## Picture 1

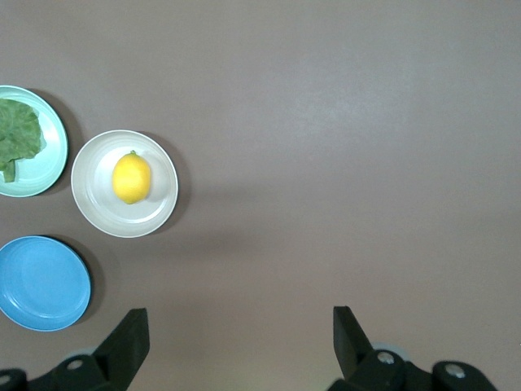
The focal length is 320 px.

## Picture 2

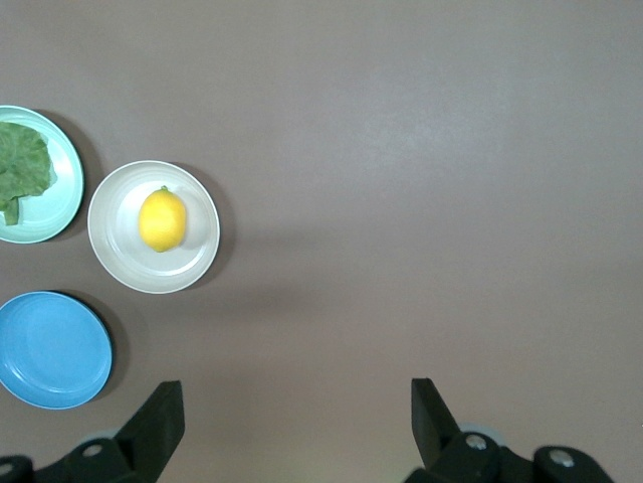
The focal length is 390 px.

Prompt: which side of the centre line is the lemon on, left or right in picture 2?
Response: left

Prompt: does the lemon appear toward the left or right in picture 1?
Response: left

